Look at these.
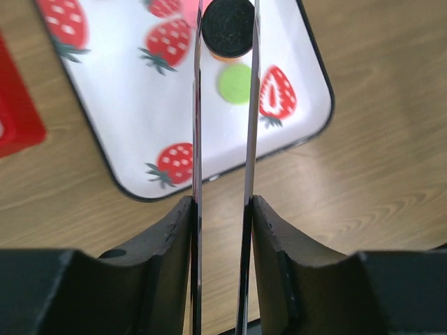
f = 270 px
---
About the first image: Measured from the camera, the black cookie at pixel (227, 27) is 15.4 centimetres away.
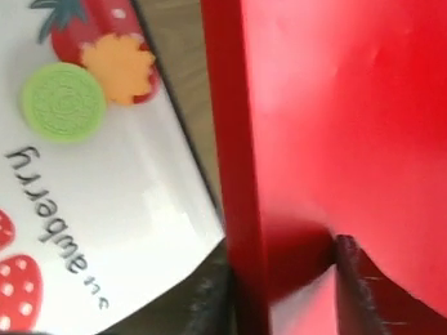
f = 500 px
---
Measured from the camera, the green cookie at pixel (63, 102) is 29.5 centimetres away.
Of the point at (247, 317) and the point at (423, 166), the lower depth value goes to the point at (247, 317).
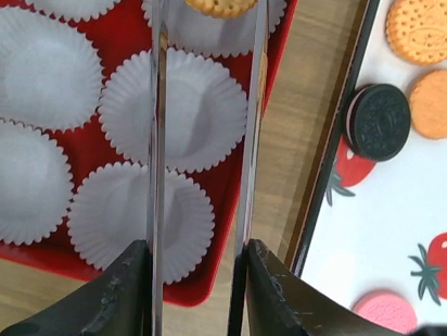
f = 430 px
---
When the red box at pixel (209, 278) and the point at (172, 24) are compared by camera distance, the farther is the point at (172, 24).
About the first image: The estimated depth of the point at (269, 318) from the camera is 8.7 centimetres.
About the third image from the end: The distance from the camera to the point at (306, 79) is 31.5 centimetres.
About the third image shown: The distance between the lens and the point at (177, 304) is 20.6 centimetres.
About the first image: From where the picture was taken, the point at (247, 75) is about 31.0 centimetres away.
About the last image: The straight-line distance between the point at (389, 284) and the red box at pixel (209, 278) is 13.5 centimetres.
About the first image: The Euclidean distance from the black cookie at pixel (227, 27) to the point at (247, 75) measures 16.0 centimetres.
